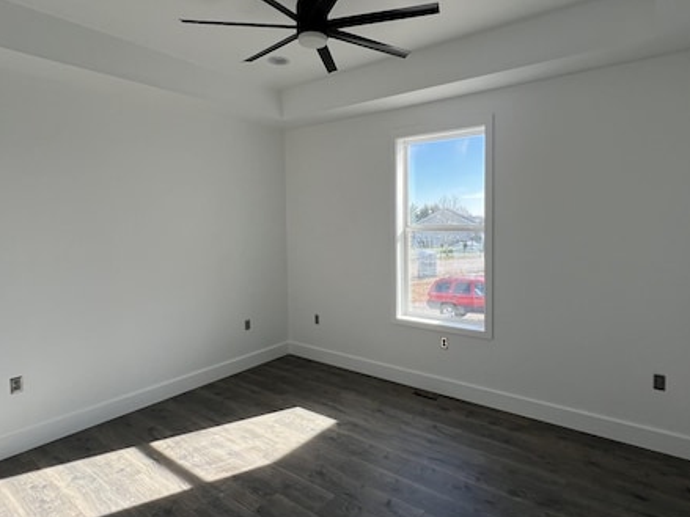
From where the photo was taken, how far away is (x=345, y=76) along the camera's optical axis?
3.59 metres

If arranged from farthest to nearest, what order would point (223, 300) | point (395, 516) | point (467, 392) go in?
point (223, 300)
point (467, 392)
point (395, 516)

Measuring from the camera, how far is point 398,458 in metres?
2.72

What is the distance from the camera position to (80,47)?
2708mm

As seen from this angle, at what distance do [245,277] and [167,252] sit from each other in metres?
0.88

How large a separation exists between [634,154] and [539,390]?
1.78 m

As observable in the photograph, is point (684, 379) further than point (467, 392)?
No

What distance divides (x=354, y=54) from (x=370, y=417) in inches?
111

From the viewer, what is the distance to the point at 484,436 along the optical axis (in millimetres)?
2934

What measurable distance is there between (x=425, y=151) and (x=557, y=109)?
1171 millimetres

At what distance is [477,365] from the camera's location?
3.42 m

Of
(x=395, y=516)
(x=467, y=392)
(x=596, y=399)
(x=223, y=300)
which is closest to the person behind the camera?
(x=395, y=516)

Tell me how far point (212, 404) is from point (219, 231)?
156 centimetres

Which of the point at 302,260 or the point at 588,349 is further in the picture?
the point at 302,260

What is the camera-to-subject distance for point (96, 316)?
129 inches

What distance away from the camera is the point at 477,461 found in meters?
2.65

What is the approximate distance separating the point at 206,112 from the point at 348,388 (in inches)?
112

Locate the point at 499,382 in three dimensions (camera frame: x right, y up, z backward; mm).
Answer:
(1230, -972, -3310)

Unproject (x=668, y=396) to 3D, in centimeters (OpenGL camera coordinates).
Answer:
(205, -87, -260)

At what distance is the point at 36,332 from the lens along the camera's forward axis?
2.99 m

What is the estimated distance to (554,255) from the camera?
2.96 m

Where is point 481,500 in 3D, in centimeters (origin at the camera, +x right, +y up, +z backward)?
(74, -129, -229)

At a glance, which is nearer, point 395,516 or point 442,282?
point 395,516
